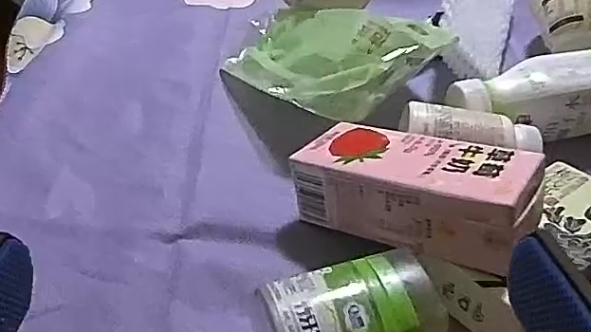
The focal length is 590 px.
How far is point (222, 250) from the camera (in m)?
0.29
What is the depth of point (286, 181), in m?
0.34
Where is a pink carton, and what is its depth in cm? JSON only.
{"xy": [458, 202], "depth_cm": 23.4}
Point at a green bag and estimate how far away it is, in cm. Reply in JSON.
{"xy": [332, 61], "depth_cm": 35.1}
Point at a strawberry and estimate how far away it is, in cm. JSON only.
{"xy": [353, 146], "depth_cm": 29.4}
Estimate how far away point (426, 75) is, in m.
0.43
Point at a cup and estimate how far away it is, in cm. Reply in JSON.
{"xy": [580, 9], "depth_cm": 41.3}
